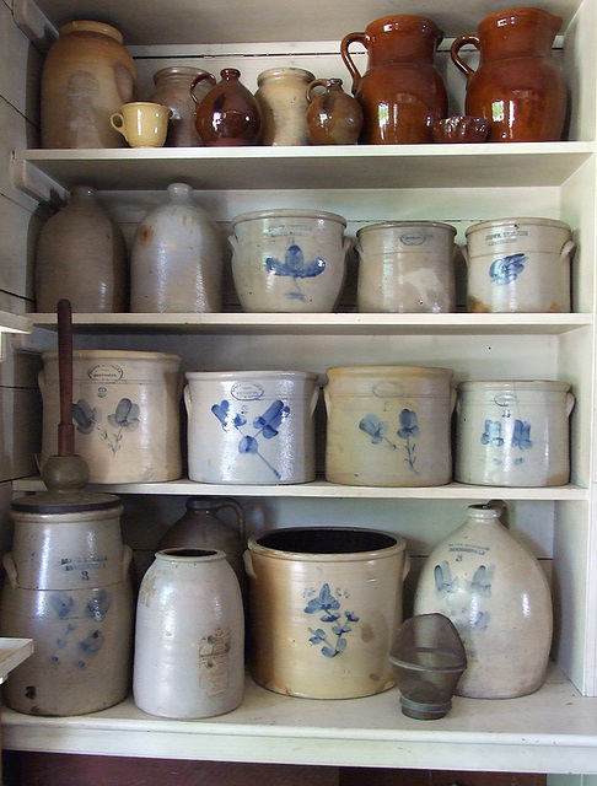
### Check the length of the white wooden shelf at x=302, y=167.
A) 1.63 metres
B) 3.38 metres
C) 1.14 metres
D) 2.35 metres
C

### distance camera the stoneware crock at x=324, y=609
A) 1.22 metres
B) 2.17 metres
B

### Could you work out the distance between the brown glazed pitcher at x=516, y=76 and the stoneware crock at x=324, y=609?
A) 2.22 metres
B) 1.07 metres
C) 4.63 metres
B

